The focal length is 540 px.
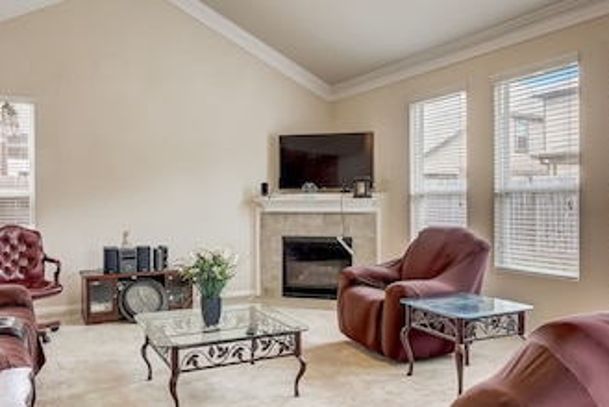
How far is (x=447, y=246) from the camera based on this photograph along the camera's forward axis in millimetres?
4536

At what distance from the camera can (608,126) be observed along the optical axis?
4110 millimetres

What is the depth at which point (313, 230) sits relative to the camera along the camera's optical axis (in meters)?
6.57

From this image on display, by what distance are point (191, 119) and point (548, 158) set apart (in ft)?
12.7

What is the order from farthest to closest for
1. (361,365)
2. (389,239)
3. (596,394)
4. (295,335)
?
(389,239) → (361,365) → (295,335) → (596,394)

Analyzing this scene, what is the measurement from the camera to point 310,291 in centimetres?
661

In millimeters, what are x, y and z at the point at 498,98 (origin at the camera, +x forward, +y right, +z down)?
(5043, 1788, -965)

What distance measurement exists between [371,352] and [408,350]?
1.77ft

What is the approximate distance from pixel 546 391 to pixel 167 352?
2868mm

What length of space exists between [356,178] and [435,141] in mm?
1116

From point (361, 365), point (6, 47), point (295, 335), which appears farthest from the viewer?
point (6, 47)

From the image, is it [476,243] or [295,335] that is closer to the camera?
[295,335]

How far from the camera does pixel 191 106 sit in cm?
637

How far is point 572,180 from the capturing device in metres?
4.42

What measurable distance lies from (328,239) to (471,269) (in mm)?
2475

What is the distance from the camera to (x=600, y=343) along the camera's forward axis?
89 cm

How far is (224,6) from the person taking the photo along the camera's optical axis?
6.22 m

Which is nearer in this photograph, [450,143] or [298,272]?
[450,143]

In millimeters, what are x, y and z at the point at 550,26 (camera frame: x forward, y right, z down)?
(4522, 2029, -1460)

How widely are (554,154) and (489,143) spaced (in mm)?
694

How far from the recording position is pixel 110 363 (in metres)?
4.09

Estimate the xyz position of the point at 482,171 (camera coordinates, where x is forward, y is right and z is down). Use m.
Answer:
(5.24, 1.70, -0.31)

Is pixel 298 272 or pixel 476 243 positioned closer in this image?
pixel 476 243
